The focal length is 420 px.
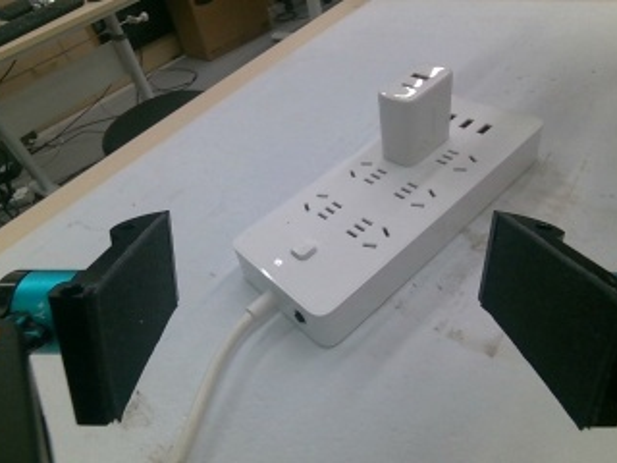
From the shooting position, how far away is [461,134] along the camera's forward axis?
29.6cm

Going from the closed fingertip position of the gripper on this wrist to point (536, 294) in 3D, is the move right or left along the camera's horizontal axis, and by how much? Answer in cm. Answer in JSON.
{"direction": "right", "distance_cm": 4.2}

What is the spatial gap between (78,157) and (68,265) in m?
1.863

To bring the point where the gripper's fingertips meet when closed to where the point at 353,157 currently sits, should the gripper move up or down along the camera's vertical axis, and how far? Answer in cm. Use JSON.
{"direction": "up", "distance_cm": 6.0}

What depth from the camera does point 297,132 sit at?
0.397 metres

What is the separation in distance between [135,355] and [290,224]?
0.184 meters

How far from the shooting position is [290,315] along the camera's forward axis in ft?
0.769

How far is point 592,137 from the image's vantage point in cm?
31.4

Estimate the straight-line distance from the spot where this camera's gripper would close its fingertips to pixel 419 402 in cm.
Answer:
12.2

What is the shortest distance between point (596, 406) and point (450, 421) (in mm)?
133

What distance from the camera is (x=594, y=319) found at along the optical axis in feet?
0.234

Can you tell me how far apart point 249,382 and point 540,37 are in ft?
1.487

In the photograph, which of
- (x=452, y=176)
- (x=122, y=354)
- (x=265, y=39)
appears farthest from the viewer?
(x=265, y=39)

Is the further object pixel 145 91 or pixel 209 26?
pixel 209 26

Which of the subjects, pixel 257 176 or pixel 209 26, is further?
pixel 209 26

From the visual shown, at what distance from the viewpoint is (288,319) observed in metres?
0.246

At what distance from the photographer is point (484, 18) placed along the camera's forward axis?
20.03 inches

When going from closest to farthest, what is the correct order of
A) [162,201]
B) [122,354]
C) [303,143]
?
[122,354] → [162,201] → [303,143]

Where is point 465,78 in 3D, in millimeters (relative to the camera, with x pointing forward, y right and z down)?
(413, 152, -149)

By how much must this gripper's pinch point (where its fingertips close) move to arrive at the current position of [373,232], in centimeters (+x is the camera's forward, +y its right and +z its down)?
(12.9, 3.2, -0.7)

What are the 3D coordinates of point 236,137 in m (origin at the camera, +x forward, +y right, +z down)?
(0.411, -0.072, -0.092)

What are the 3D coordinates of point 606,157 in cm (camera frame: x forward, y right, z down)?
(29.7, 20.6, -5.1)

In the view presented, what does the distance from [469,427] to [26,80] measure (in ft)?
6.072

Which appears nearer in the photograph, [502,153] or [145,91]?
[502,153]

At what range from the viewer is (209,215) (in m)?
0.331

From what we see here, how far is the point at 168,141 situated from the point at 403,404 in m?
0.350

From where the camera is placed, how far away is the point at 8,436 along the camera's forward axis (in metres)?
0.044
